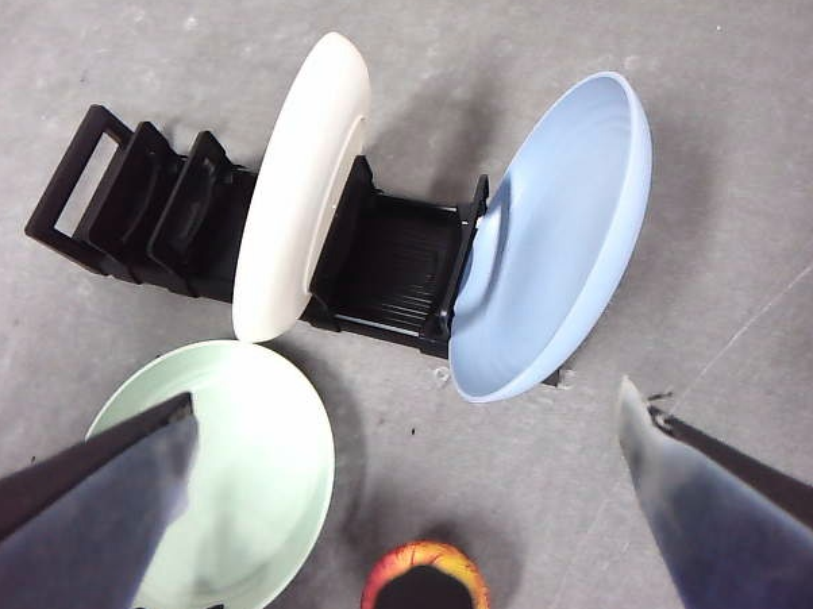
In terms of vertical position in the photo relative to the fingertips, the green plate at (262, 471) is further down.
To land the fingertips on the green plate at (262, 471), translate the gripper 11 cm to the left, 20 cm down and 24 cm forward.
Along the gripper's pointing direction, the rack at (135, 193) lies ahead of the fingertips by 34 cm.
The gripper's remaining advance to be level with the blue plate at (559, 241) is 23 cm.
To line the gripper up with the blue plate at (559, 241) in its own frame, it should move 9 cm to the right and 3 cm down.
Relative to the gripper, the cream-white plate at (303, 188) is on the left.
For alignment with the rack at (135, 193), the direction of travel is left.
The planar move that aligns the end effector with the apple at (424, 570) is 1 cm to the right and 19 cm down.
